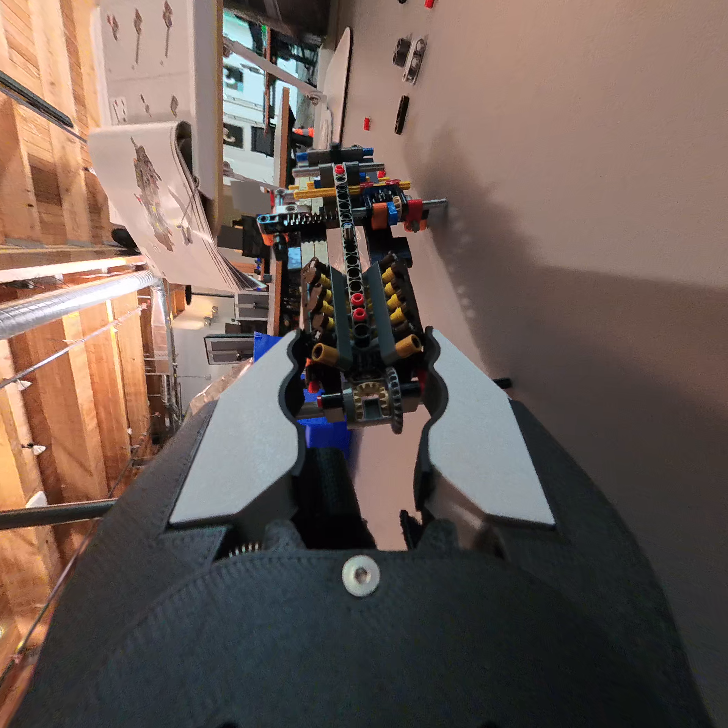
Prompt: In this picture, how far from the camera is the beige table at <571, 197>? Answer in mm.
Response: 108 mm

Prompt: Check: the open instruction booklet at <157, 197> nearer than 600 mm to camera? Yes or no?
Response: yes

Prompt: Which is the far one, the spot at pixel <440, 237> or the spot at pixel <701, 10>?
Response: the spot at pixel <440, 237>

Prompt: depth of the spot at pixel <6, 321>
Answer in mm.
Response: 2391 mm

